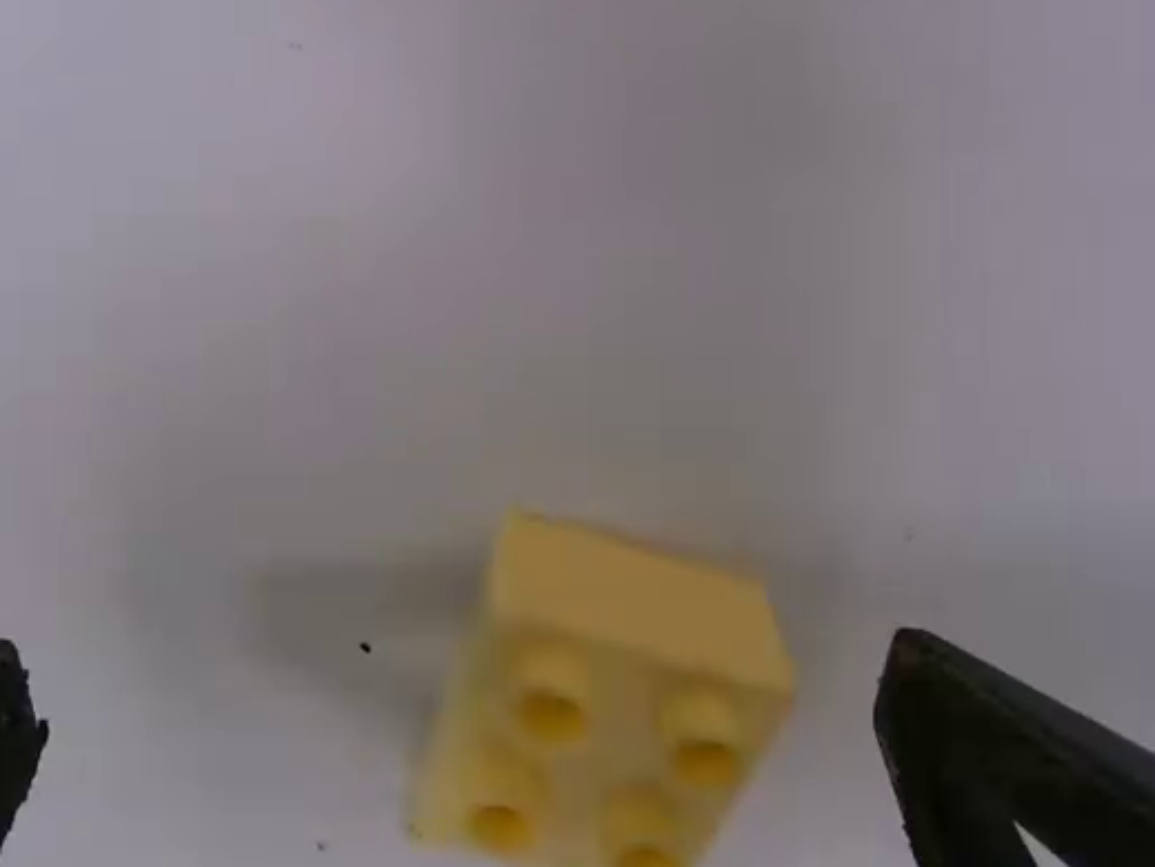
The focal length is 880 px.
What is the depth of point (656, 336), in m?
0.09
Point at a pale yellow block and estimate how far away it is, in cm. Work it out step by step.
Position in the image: (607, 710)
Edge pixels: (452, 666), (754, 766)
Size in the image = sqrt((754 - 452)**2 + (766 - 666)**2) = 318 px
True size ~ 3.2 cm
Distance = focal length * true size / size in the image = 880 * 3.2 / 318 = 8.9 cm
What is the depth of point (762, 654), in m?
0.09
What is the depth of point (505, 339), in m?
0.10
